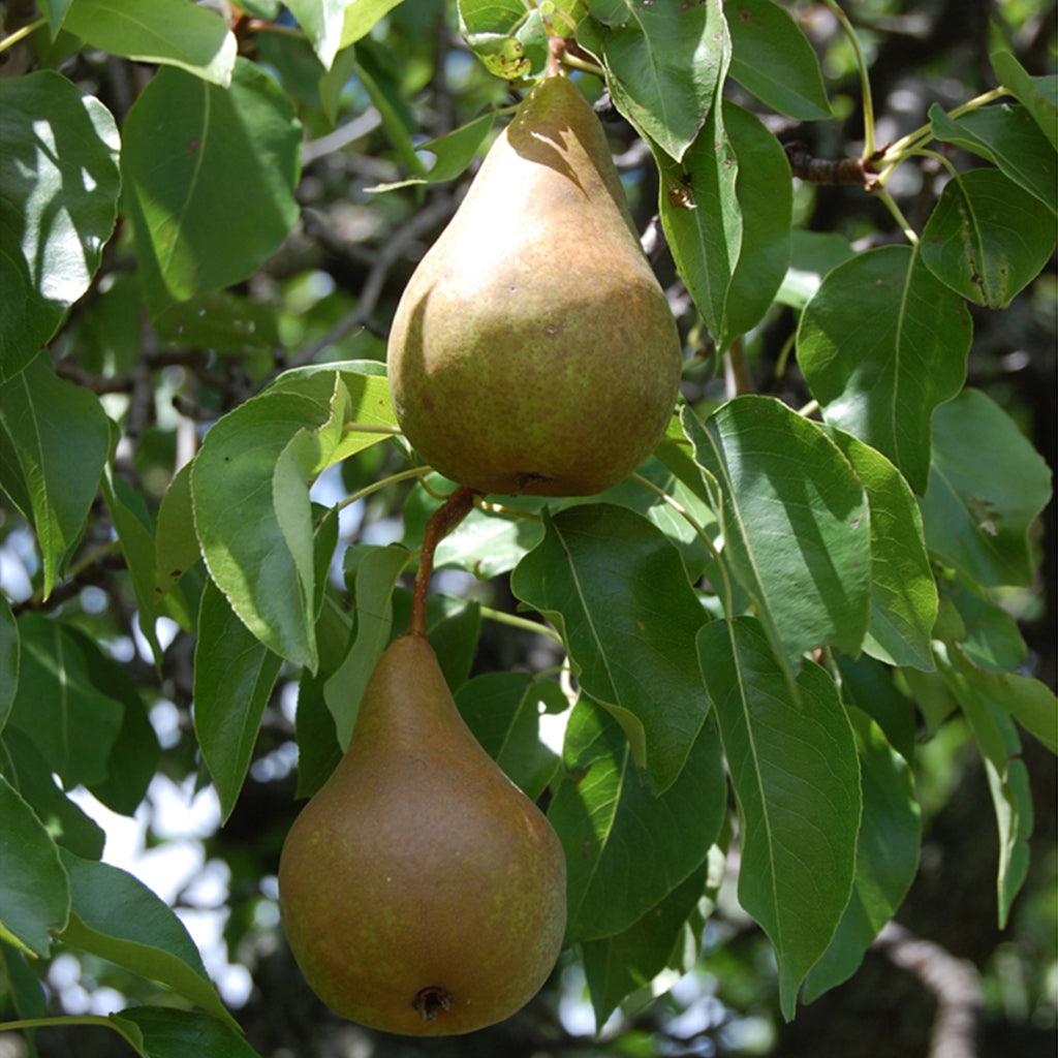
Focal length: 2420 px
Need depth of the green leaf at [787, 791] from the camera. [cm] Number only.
57.5
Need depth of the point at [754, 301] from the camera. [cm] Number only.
64.3
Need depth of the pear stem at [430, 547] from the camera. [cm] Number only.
59.2
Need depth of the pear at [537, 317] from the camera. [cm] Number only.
54.0
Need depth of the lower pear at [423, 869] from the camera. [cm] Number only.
54.5
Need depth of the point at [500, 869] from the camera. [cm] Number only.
55.1
